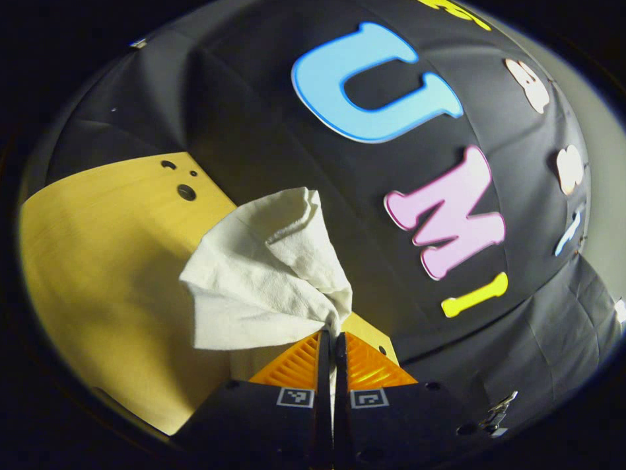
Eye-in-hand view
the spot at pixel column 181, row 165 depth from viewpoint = 45.9 centimeters.
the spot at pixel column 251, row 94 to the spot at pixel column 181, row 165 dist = 27.4 centimeters.
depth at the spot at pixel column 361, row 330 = 69.9 centimeters.
